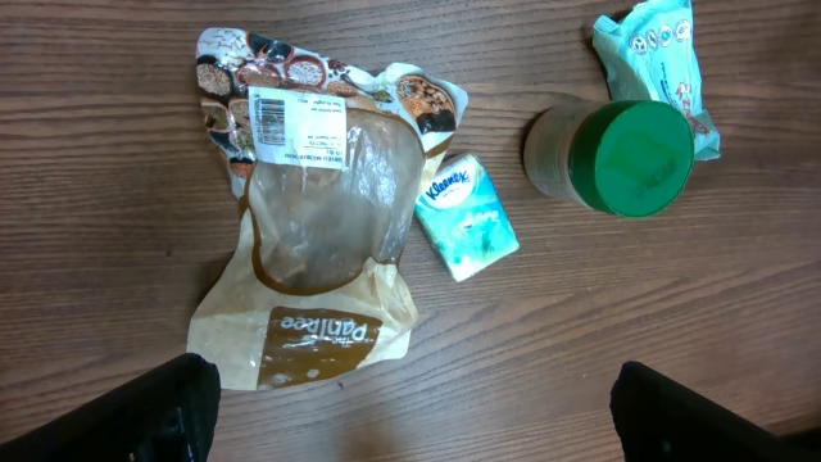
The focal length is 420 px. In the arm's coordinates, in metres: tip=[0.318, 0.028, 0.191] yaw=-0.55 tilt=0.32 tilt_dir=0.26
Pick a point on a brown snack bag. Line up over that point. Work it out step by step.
Brown snack bag: pixel (331, 134)
Spot straight below the gripper: (350, 227)
Offset right in the picture ≈ -0.010 m
Offset up in the picture ≈ 0.055 m
Picture right, in the arm's axes = (cos(yaw), sin(yaw)) = (cos(-0.55), sin(-0.55)) = (0.853, -0.523)
Picture up, in the arm's axes = (-sin(yaw), cos(yaw)) = (0.523, 0.853)
Move = offset right × picture right + offset up × picture up = -0.010 × (0.853, -0.523) + 0.055 × (0.523, 0.853) = (0.020, 0.052) m
New position = tip + move = (0.318, 0.028) + (0.020, 0.052) = (0.338, 0.080) m
Distance to move = √(0.020² + 0.052²) = 0.056 m
Lined up before the move (within 0.02 m)? 0.056 ≥ 0.02, so no
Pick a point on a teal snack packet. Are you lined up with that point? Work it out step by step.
Teal snack packet: pixel (643, 45)
Spot straight below the gripper: (350, 227)
Offset right in the picture ≈ 0.198 m
Offset up in the picture ≈ 0.117 m
Picture right, in the arm's axes = (cos(yaw), sin(yaw)) = (cos(-0.55), sin(-0.55)) = (0.853, -0.523)
Picture up, in the arm's axes = (-sin(yaw), cos(yaw)) = (0.523, 0.853)
Move = offset right × picture right + offset up × picture up = 0.198 × (0.853, -0.523) + 0.117 × (0.523, 0.853) = (0.230, -0.004) m
New position = tip + move = (0.318, 0.028) + (0.230, -0.004) = (0.548, 0.024) m
Distance to move = √(0.230² + (-0.004)²) = 0.230 m
Lined up (within 0.02 m)? 0.230 ≥ 0.02, so no
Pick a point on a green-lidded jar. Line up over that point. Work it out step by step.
Green-lidded jar: pixel (608, 152)
Spot straight below the gripper: (350, 227)
Offset right in the picture ≈ 0.137 m
Offset up in the picture ≈ 0.048 m
Picture right, in the arm's axes = (cos(yaw), sin(yaw)) = (cos(-0.55), sin(-0.55)) = (0.853, -0.523)
Picture up, in the arm's axes = (-sin(yaw), cos(yaw)) = (0.523, 0.853)
Move = offset right × picture right + offset up × picture up = 0.137 × (0.853, -0.523) + 0.048 × (0.523, 0.853) = (0.142, -0.031) m
New position = tip + move = (0.318, 0.028) + (0.142, -0.031) = (0.460, -0.003) m
Distance to move = √(0.142² + (-0.031)²) = 0.145 m
Lined up before the move (within 0.02 m)? 0.145 ≥ 0.02, so no
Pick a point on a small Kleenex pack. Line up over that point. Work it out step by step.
Small Kleenex pack: pixel (459, 212)
Spot straight below the gripper: (350, 227)
Offset right in the picture ≈ 0.073 m
Offset up in the picture ≈ 0.006 m
Picture right, in the arm's axes = (cos(yaw), sin(yaw)) = (cos(-0.55), sin(-0.55)) = (0.853, -0.523)
Picture up, in the arm's axes = (-sin(yaw), cos(yaw)) = (0.523, 0.853)
Move = offset right × picture right + offset up × picture up = 0.073 × (0.853, -0.523) + 0.006 × (0.523, 0.853) = (0.065, -0.033) m
New position = tip + move = (0.318, 0.028) + (0.065, -0.033) = (0.383, -0.005) m
Distance to move = √(0.065² + (-0.033)²) = 0.073 m
Lined up before the move (within 0.02 m)? 0.073 ≥ 0.02, so no
